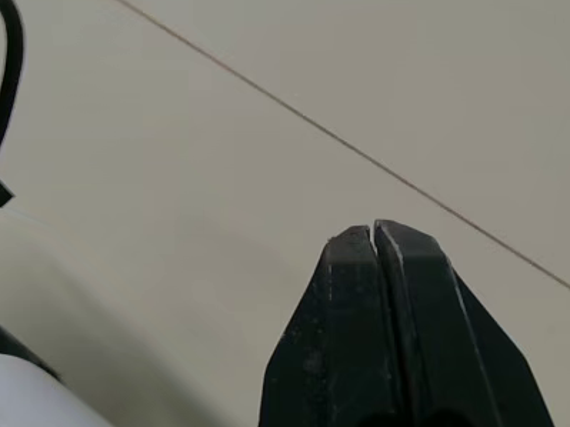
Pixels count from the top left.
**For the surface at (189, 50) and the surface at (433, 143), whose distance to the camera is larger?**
surface at (189, 50)

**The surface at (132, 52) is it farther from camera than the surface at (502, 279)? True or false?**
true

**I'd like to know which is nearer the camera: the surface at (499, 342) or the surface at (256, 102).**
surface at (499, 342)

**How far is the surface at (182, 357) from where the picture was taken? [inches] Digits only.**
10.5

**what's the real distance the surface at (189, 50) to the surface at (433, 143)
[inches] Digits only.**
8.3

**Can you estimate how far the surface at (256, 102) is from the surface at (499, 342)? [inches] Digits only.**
12.9

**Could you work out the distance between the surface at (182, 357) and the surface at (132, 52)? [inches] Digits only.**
10.7

